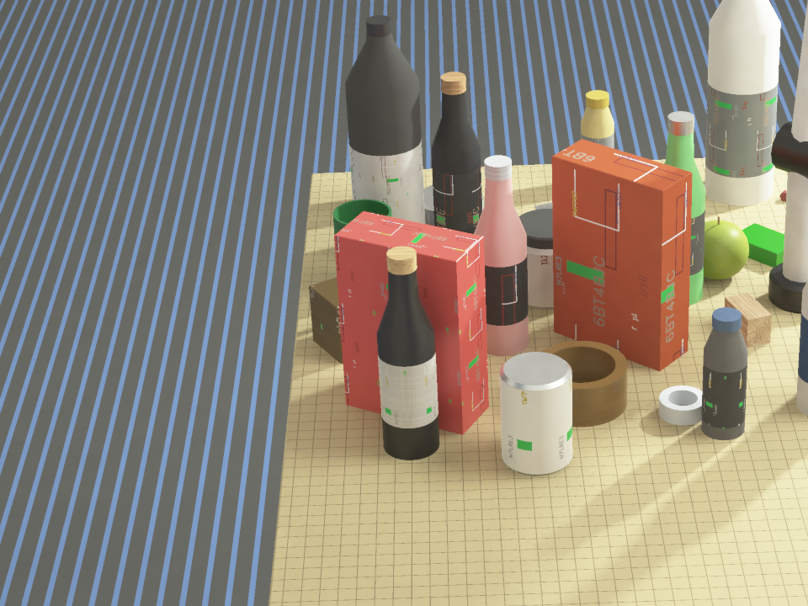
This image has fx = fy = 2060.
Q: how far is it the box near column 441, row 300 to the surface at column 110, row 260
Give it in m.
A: Around 2.20 metres.
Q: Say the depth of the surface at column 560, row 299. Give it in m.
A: Around 2.35 metres.
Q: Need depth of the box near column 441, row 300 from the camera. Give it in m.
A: Around 2.13 metres.
